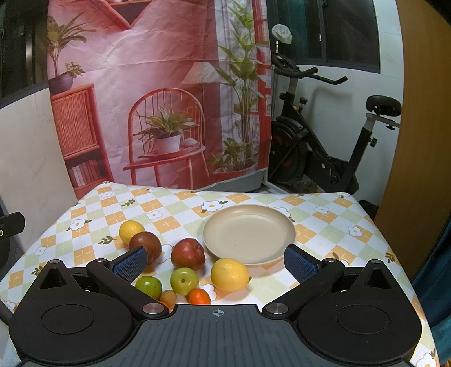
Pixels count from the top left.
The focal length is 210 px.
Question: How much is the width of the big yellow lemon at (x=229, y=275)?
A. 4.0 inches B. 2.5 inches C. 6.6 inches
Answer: B.

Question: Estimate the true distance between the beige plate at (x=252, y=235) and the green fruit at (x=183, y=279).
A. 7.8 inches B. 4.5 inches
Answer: A.

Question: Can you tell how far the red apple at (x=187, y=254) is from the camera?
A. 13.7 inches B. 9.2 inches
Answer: A.

